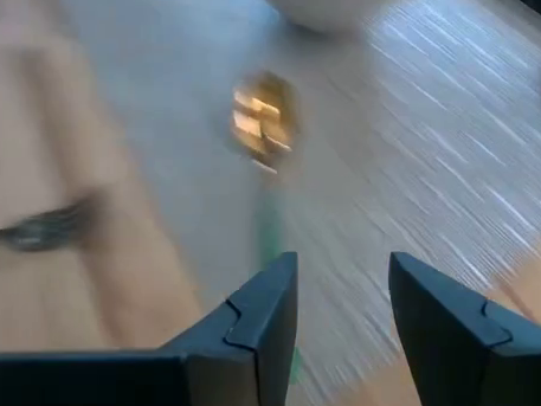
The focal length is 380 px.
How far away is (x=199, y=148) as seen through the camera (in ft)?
0.789

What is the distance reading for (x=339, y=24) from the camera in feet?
0.904

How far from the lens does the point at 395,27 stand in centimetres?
30.9

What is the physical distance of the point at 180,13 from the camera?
0.316 meters

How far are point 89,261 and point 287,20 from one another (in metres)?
0.234

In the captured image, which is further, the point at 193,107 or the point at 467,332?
the point at 193,107

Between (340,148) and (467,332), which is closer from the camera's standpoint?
(467,332)

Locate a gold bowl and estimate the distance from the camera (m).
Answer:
(262, 118), 0.248 m

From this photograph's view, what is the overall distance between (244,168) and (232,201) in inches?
0.95

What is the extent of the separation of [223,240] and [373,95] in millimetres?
150

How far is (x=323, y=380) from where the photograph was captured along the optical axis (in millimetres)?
166

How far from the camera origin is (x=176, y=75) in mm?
276

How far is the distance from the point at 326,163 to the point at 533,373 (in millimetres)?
194

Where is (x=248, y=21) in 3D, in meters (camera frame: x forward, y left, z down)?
(0.310, 0.017, -0.146)

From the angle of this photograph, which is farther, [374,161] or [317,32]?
[317,32]

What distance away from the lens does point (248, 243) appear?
20.4 centimetres

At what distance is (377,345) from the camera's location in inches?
6.82

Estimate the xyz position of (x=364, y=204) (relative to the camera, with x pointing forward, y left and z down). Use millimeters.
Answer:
(217, -54, 1)
